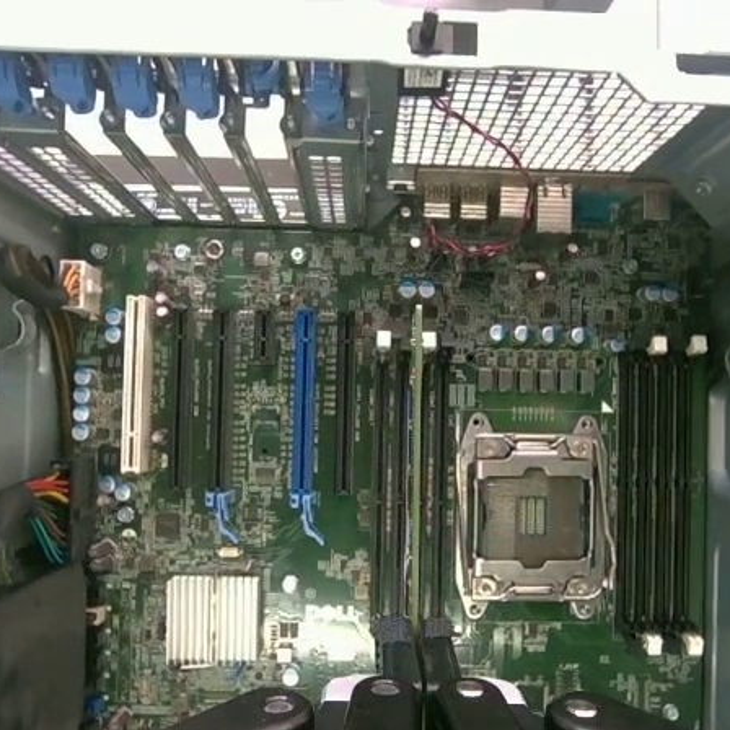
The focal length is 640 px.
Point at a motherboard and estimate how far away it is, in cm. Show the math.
Position in the image: (344, 430)
Edge pixels: (100, 483), (702, 458)
Apparent span = √((702 - 100)² + (483 - 458)²) = 603 px
True span ≈ 30.4 cm
Distance from the camera = focal length · true span / apparent span = 640 · 30.4 / 603 = 32.3 cm
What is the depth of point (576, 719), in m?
0.090
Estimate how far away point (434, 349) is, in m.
0.311
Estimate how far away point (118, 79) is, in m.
0.200
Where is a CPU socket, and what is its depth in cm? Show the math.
Position in the image: (533, 528)
Edge pixels: (535, 434), (535, 600)
Apparent span = 600 - 434 = 166 px
True span ≈ 8.3 cm
Distance from the camera = focal length · true span / apparent span = 640 · 8.3 / 166 = 32.0 cm
